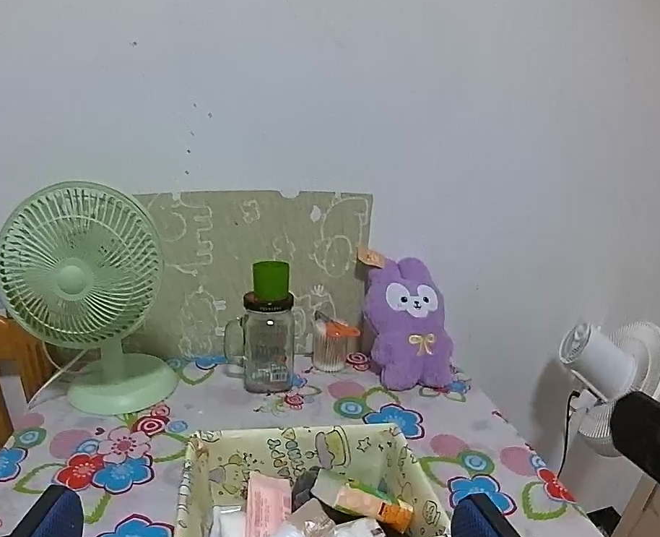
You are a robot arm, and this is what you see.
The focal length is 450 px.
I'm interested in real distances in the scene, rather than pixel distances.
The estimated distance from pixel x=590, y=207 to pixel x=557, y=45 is 35.4 centimetres.
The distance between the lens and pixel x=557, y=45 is 76.8 centimetres.
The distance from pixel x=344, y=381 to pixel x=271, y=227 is 27.9 centimetres.
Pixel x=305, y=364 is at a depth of 74.2 centimetres.
